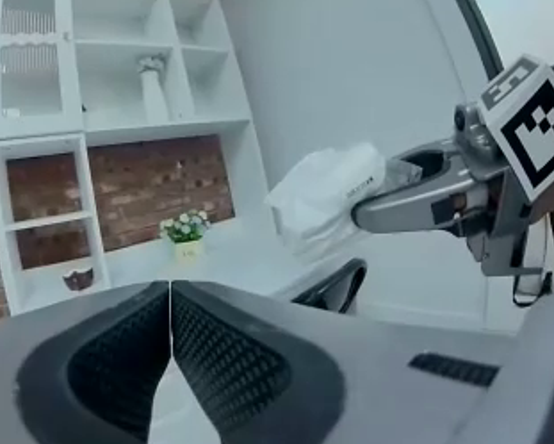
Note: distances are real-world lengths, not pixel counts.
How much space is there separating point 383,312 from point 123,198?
126.2 cm

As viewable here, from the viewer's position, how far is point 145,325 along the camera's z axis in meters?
0.09

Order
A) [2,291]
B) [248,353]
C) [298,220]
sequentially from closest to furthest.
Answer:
[248,353], [298,220], [2,291]

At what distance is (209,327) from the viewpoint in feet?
0.29

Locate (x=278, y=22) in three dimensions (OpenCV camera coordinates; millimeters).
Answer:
(83, -995, 1182)

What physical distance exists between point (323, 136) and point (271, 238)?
1.748 feet

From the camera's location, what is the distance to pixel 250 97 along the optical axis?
1463 millimetres

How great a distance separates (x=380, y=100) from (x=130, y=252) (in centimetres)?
117.2

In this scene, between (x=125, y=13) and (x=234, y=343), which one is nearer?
(x=234, y=343)

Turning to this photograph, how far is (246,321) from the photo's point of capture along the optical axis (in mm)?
86

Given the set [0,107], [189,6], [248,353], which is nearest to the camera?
[248,353]

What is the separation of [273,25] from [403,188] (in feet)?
4.52

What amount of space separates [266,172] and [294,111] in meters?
0.39

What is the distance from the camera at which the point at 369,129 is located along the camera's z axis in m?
1.15

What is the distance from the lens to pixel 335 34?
1.07 metres

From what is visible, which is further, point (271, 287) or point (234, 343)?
point (271, 287)

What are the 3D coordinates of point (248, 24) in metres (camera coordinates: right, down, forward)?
(-0.083, -1.098, 1.282)

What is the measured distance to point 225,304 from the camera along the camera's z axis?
0.10m

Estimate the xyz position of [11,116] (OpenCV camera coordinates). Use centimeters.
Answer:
(-69.2, -25.4, 44.1)

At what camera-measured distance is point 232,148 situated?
1.22 m

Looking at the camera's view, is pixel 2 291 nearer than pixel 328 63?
Yes

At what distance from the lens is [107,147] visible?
921 mm

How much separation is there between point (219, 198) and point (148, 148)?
0.45 m
